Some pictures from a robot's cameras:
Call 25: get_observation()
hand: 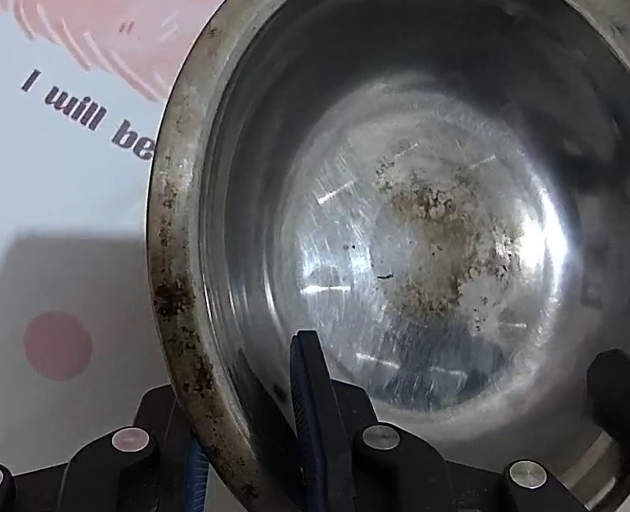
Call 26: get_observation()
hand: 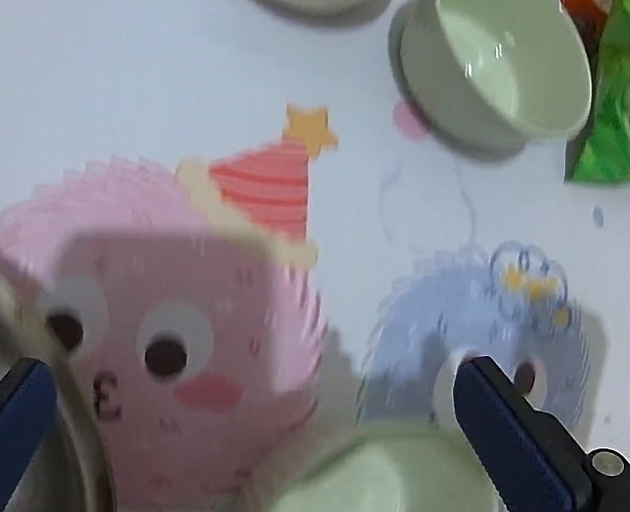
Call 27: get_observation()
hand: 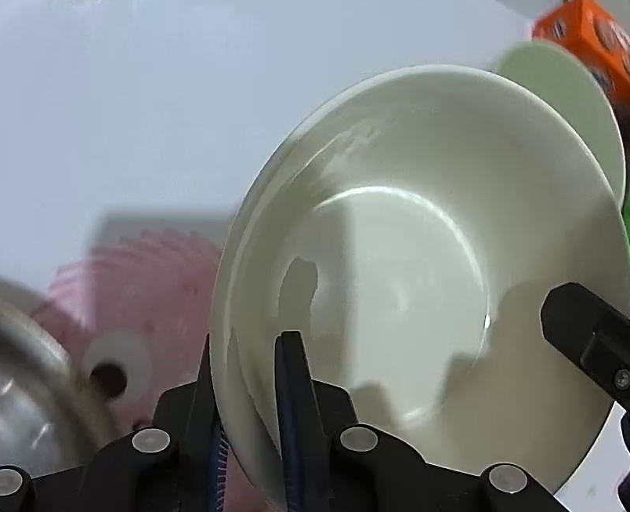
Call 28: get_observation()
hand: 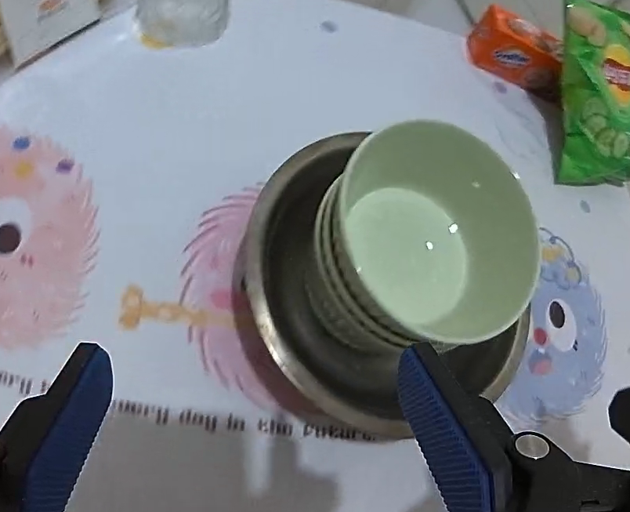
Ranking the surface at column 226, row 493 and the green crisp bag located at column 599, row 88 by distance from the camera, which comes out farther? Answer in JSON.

{"result": "green crisp bag located at column 599, row 88"}

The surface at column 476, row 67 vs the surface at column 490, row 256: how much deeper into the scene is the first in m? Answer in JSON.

{"result_m": 0.189}

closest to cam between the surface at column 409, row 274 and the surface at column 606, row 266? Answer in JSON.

{"result": "surface at column 409, row 274"}

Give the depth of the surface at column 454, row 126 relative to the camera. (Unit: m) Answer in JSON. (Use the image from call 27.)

{"result_m": 0.119}

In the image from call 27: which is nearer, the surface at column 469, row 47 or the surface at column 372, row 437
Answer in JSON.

{"result": "surface at column 372, row 437"}

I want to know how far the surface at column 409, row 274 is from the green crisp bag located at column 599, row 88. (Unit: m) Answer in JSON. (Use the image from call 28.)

{"result_m": 0.290}

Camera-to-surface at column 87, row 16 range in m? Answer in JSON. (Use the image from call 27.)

{"result_m": 0.211}

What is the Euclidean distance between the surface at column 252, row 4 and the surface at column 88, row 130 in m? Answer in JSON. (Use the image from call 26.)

{"result_m": 0.109}

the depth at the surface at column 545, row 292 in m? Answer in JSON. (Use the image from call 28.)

{"result_m": 0.367}

